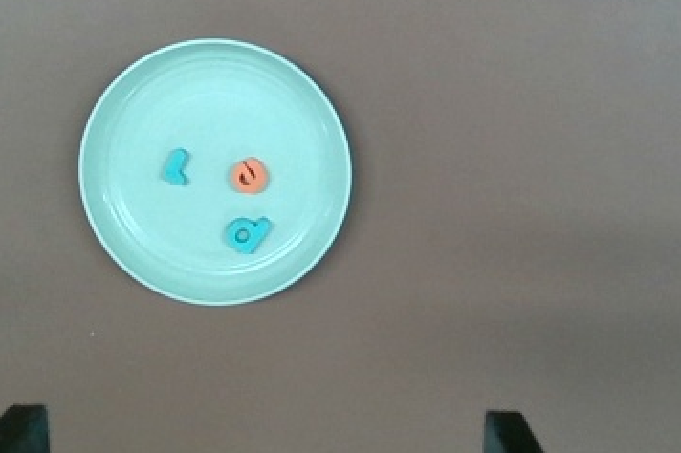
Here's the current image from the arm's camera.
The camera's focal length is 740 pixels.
The green plate at (196, 107) — how wide is it in reality? 19.8 centimeters.
What's the distance to the green plate at (196, 107) from the camera position? 55.3 centimeters.
